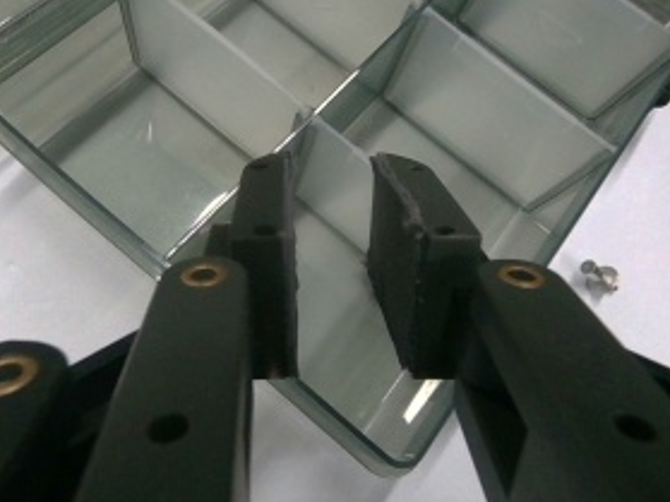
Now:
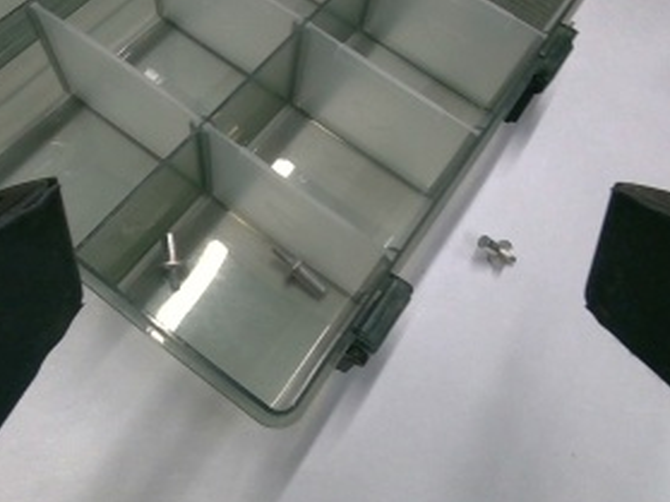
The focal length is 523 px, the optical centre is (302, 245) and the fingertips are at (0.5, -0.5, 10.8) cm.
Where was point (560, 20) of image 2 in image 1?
out of view
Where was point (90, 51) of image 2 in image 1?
[180, 21]
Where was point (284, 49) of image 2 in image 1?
[397, 35]
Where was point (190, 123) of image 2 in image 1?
[297, 114]
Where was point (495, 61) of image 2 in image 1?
[613, 67]
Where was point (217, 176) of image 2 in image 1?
[309, 175]
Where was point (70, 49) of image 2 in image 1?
[155, 17]
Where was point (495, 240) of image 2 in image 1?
[598, 266]
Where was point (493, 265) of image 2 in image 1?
[592, 292]
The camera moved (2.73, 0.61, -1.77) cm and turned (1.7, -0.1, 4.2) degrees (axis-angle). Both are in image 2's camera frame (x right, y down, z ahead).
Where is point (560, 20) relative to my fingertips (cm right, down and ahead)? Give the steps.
In image 1: out of view, so can't triangulate
Estimated depth ≈ 17.3 cm
Right of the camera = (x − centre x) × depth ÷ focal length = (560 − 302) × 17.3 ÷ 523 = 8.5 cm
Down from the camera = (y − centre y) × depth ÷ focal length = (20 − 245) × 17.3 ÷ 523 = -7.4 cm
From the fingertips = (right, down, depth) − fingertips = (8.5, -7.4, 17.3) − (0.5, -0.5, 10.8) = (8.0, -6.9, 6.5) cm
Between the fingers? no
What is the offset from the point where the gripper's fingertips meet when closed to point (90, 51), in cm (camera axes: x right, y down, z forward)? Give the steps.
In image 1: (180, 21)
Lens distortion: small
Corrected for the turn = (180, 21) rotated by (-1.7, 0.1, -4.2) degrees = (167, 49)
Shift in x = 167 − 90 = 77 px
Pixels from centre = 167 − 302 = -135 px
Depth = (focal length × move right − pixels from centre × move ahead) ÷ shift = (523 × 2.73 − (-135) × (-1.77)) ÷ 77 = (1427.79 − 238.95) ÷ 77 = 1188.84 ÷ 77 = 15.4 cm
Right of the camera = (x − centre x) × depth ÷ focal length = (90 − 302) × 15.4 ÷ 523 = -6.2 cm
Down from the camera = (y − centre y) × depth ÷ focal length = (51 − 245) × 15.4 ÷ 523 = -5.7 cm
From the fingertips = (right, down, depth) − fingertips = (-6.2, -5.7, 15.4) − (0.5, -0.5, 10.8) = (-6.7, -5.2, 4.6) cm
Between the fingers? no
